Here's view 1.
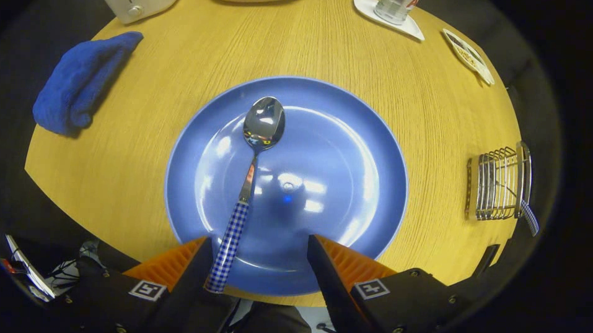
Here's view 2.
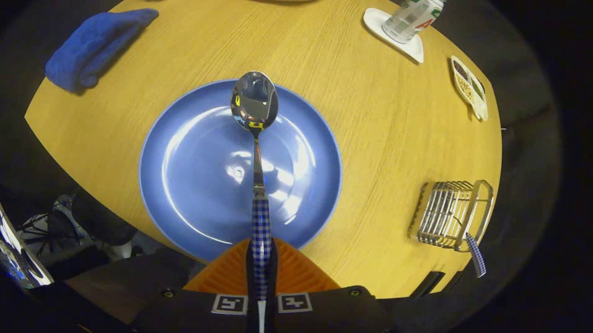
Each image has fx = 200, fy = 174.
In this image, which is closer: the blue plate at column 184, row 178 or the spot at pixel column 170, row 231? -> the spot at pixel column 170, row 231
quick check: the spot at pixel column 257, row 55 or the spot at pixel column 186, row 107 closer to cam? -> the spot at pixel column 186, row 107
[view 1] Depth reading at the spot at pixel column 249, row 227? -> about 16.3 cm
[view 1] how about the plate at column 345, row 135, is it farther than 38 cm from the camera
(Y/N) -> N
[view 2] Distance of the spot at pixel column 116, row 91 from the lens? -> about 18.3 cm
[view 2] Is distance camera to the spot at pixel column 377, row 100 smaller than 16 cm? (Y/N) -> N
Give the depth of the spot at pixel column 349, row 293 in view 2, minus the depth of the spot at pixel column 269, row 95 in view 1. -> -10.6 cm
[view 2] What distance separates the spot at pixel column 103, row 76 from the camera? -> about 17.6 cm
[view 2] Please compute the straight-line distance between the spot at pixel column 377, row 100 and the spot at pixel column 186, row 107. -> about 24.7 cm
